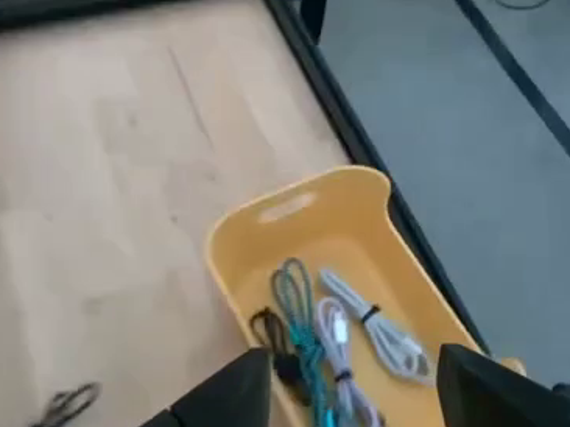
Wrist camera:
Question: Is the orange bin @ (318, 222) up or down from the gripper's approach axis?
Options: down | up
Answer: down

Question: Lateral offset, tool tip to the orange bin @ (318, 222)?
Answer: 0.1 cm left

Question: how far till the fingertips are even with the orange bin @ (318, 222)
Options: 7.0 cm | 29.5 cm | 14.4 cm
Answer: 29.5 cm

